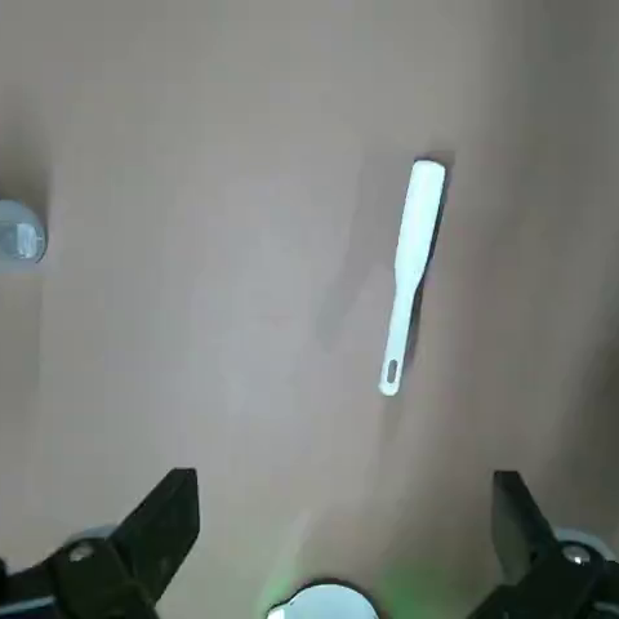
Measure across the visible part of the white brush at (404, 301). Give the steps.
Physical span ≈ 27.4 cm
Edge pixels: (388, 395), (430, 162)
Span in the image = sqrt((430 - 388)^2 + (395 - 162)^2) = 237 px
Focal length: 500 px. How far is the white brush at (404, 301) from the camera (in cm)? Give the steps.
Depth = focal length * physical span / span in the image = 500 * 27.4 / 237 = 57.8 cm
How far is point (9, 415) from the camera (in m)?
0.693
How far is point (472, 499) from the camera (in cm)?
70.7
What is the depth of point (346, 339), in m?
0.664
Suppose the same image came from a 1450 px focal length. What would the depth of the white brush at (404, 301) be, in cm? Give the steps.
Depth = focal length * physical span / span in the image = 1450 * 27.4 / 237 = 167.6 cm
